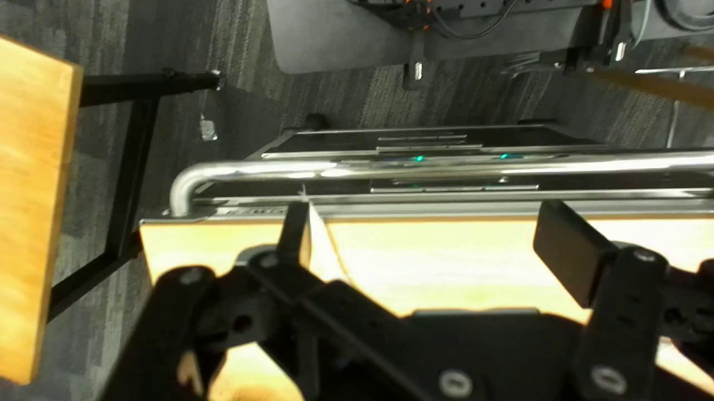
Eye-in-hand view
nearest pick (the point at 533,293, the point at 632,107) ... The point at 533,293
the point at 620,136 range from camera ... 1.22 m
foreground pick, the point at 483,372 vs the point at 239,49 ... The point at 483,372
